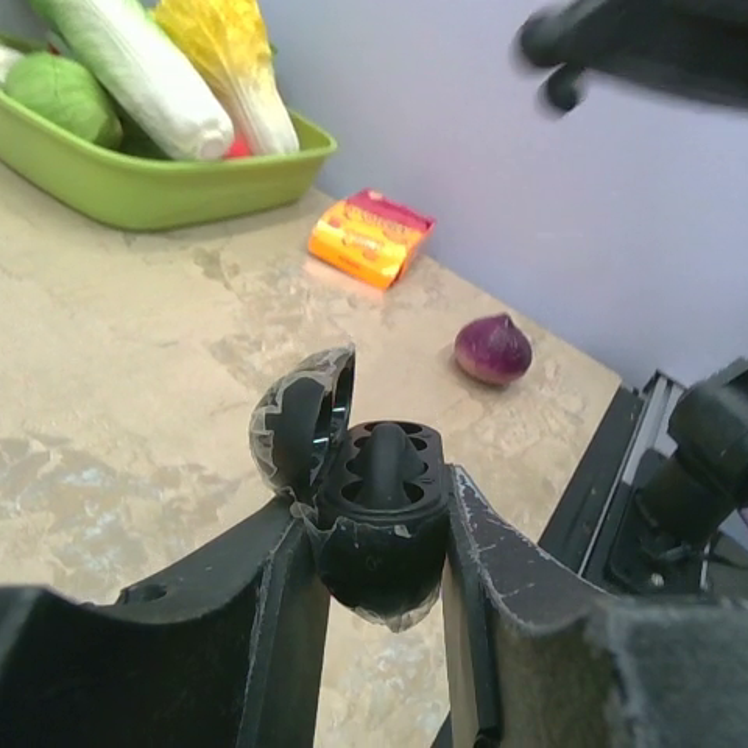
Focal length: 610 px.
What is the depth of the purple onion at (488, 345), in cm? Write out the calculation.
Physical size ≈ 6.8 cm
Edges: (471, 323), (515, 380)
Size in the image = √((515 − 471)² + (380 − 323)²) = 72 px
Depth = focal length × physical size ÷ size in the image = 610 × 6.8 ÷ 72 = 57.6 cm
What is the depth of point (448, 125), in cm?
75.6
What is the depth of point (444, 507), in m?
0.11
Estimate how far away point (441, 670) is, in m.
0.34
